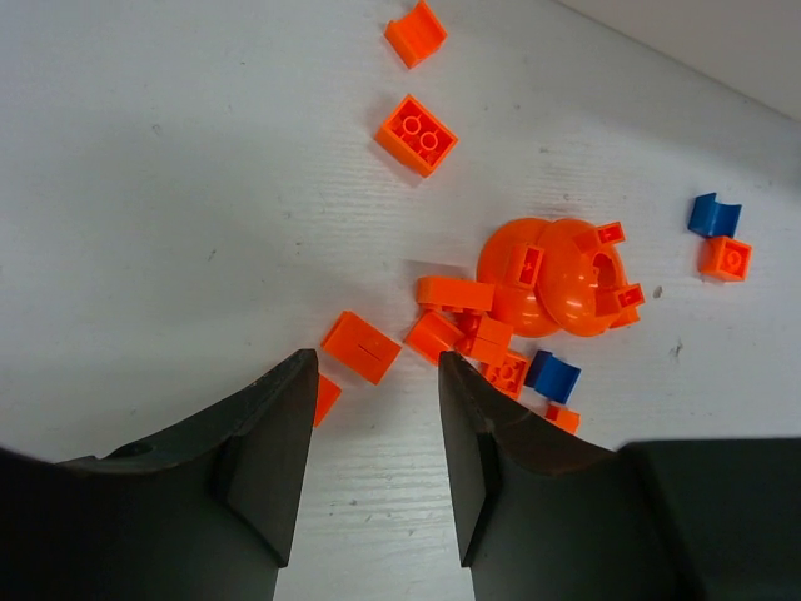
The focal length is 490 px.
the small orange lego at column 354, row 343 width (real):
1.5cm
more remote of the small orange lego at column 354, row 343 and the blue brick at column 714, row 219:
the blue brick
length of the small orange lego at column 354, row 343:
2.3cm
